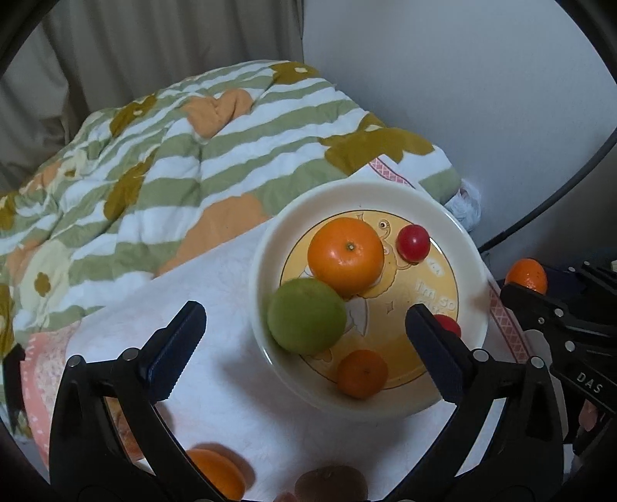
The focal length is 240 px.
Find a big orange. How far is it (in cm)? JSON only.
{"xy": [345, 254], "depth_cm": 15.9}
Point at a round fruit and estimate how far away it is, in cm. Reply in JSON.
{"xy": [306, 315], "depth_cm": 13.5}
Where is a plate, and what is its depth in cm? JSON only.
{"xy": [472, 271], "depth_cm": 17.7}
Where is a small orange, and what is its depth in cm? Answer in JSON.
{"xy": [361, 373], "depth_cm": 13.3}
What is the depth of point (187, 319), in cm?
8.7
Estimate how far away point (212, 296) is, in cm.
19.1
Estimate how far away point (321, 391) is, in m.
0.134
